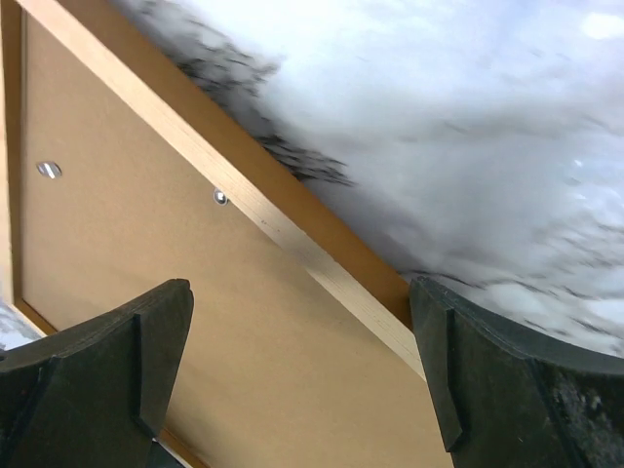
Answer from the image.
Find the real distance, not the image one, between pixel (588, 117) and pixel (78, 237). [millimeters] Number only. Answer: 282
Which is the closer of the two, pixel (572, 364) or pixel (361, 178)? Answer: pixel (572, 364)
Give the depth of pixel (580, 380) relative to the camera. [millimeters] Number only. Answer: 53
